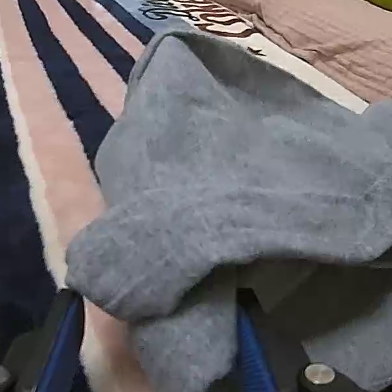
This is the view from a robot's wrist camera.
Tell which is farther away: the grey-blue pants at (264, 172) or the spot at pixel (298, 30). the spot at pixel (298, 30)
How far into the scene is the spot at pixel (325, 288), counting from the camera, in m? 0.180 meters
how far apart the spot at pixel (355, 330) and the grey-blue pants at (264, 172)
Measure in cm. 8.4 centimeters
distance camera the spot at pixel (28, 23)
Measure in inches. 18.5 inches
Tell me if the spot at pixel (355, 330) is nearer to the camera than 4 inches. no
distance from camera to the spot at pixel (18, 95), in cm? 30.1 centimeters
